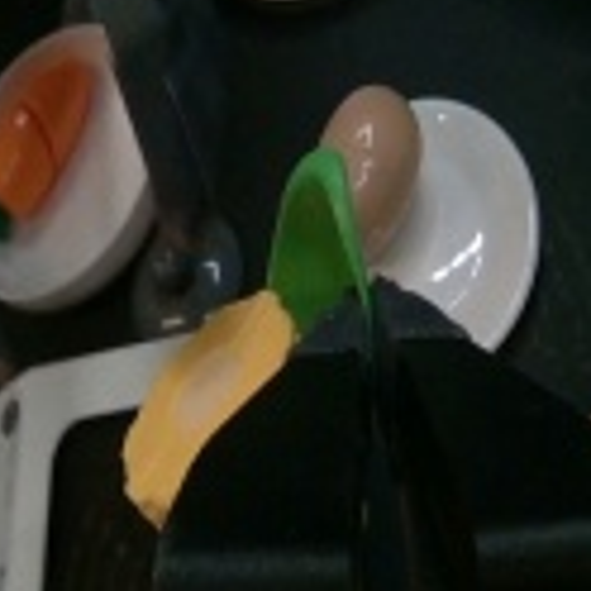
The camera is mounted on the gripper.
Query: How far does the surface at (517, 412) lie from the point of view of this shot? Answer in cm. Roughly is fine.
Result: 9
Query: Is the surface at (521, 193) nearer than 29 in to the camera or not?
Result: Yes
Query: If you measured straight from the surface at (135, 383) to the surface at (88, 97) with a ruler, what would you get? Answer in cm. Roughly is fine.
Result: 14
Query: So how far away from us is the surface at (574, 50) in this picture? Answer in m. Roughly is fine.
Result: 0.32
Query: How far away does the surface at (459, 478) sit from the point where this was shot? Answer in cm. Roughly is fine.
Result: 8
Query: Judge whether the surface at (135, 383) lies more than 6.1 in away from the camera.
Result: Yes
